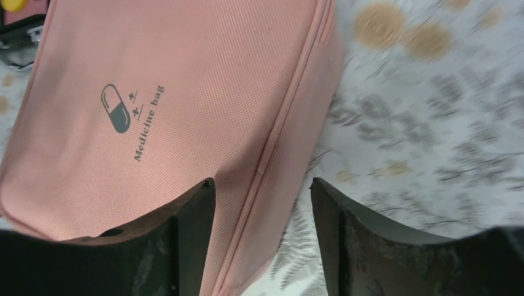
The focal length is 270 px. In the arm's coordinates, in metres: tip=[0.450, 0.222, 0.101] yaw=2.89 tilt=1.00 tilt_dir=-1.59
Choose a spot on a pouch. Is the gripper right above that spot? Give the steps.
Pouch: at (182, 86)
Going straight down, the gripper lands at: (267, 183)
Error right in the image ≈ -0.050 m
Error up in the image ≈ 0.059 m
Image right, in the arm's axes = (cos(yaw), sin(yaw)) = (cos(2.89), sin(2.89)) = (-0.969, 0.249)
Image up, in the arm's axes = (-sin(yaw), cos(yaw)) = (-0.249, -0.969)
Move = error right × image right + error up × image up = -0.050 × (-0.969, 0.249) + 0.059 × (-0.249, -0.969) = (0.034, -0.070) m
New position = tip + move = (0.450, 0.222) + (0.034, -0.070) = (0.484, 0.152) m
Length of the move = √(0.034² + (-0.070)²) = 0.078 m
Lined up (within 0.02 m)? 0.078 ≥ 0.02, so no
